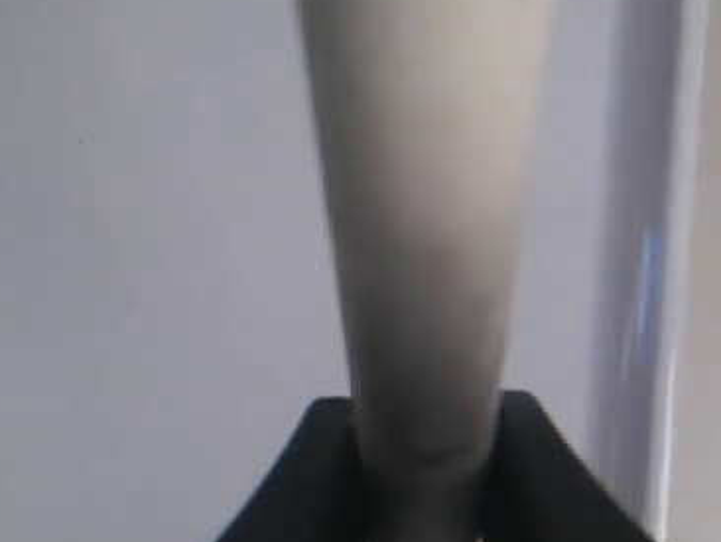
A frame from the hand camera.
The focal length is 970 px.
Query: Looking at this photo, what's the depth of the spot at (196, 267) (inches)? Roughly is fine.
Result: roughly 9 in
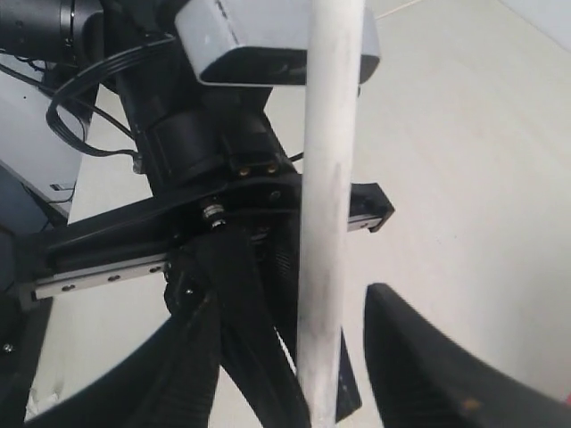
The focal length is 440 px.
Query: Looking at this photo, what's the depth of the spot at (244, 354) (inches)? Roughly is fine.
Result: roughly 5 in
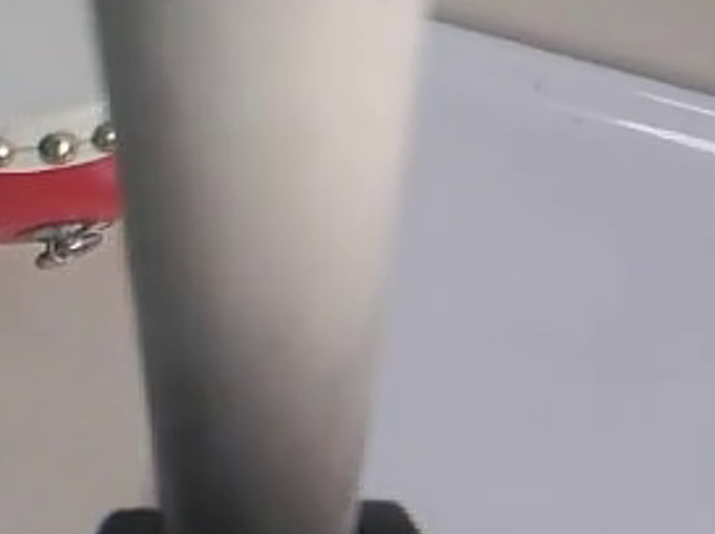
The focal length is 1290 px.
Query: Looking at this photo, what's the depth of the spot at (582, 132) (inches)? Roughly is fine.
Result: roughly 18 in
